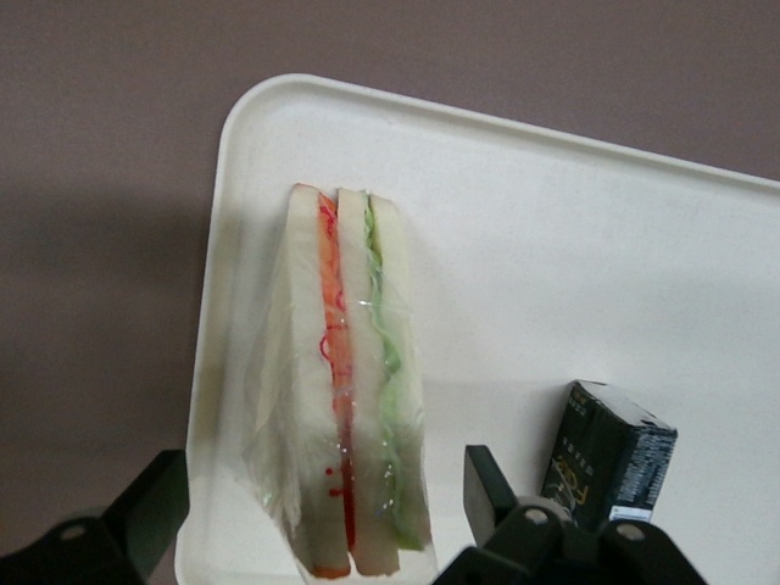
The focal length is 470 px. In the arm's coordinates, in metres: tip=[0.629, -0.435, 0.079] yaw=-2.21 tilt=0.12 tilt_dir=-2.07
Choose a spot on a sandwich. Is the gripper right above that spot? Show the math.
Sandwich: at (347, 404)
Spot straight below the gripper: (358, 450)
Gap right in the picture ≈ -0.004 m
Gap up in the picture ≈ 0.023 m
Picture right, in the arm's axes = (cos(yaw), sin(yaw)) = (cos(-2.21), sin(-2.21)) = (-0.597, -0.803)
Picture up, in the arm's axes = (-sin(yaw), cos(yaw)) = (0.803, -0.597)
Move = gap right * picture right + gap up * picture up = -0.004 * (-0.597, -0.803) + 0.023 * (0.803, -0.597) = (0.021, -0.011) m
New position = tip + move = (0.629, -0.435) + (0.021, -0.011) = (0.650, -0.446) m
Length of the move = sqrt(0.021^2 + (-0.011)^2) = 0.024 m
Lined up (within 0.02 m)? 0.024 >= 0.02, so no
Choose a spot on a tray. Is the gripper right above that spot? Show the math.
Tray: at (549, 233)
Spot straight below the gripper: (358, 450)
Gap right in the picture ≈ 0.101 m
Gap up in the picture ≈ 0.072 m
Picture right, in the arm's axes = (cos(yaw), sin(yaw)) = (cos(-2.21), sin(-2.21)) = (-0.597, -0.803)
Picture up, in the arm's axes = (-sin(yaw), cos(yaw)) = (0.803, -0.597)
Move = gap right * picture right + gap up * picture up = 0.101 * (-0.597, -0.803) + 0.072 * (0.803, -0.597) = (-0.002, -0.124) m
New position = tip + move = (0.629, -0.435) + (-0.002, -0.124) = (0.627, -0.559) m
Length of the move = sqrt((-0.002)^2 + (-0.124)^2) = 0.124 m
Lined up (within 0.02 m)? 0.124 >= 0.02, so no
